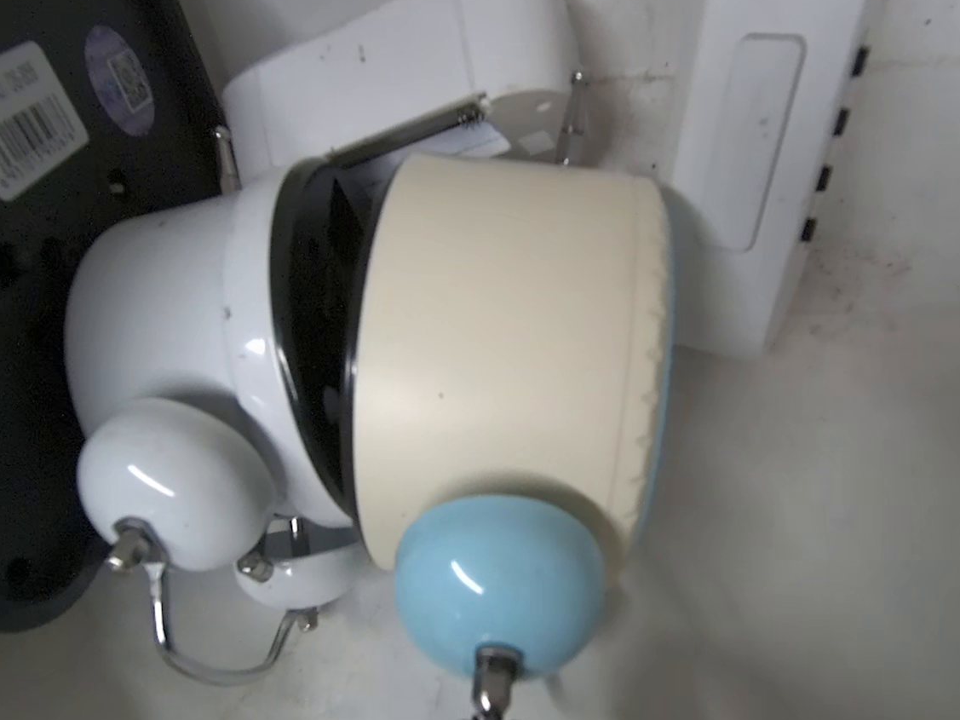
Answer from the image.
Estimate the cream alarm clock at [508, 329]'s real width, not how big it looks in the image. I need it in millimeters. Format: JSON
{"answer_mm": 52}
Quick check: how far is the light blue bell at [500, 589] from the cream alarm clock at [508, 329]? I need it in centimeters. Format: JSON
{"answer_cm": 3.9}
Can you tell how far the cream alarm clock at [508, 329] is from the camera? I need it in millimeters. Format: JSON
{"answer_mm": 95}
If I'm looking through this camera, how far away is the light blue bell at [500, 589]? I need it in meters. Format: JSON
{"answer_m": 0.087}
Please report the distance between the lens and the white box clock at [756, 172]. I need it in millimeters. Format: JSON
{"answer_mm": 124}
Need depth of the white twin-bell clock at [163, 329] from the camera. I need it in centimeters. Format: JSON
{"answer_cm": 10.9}
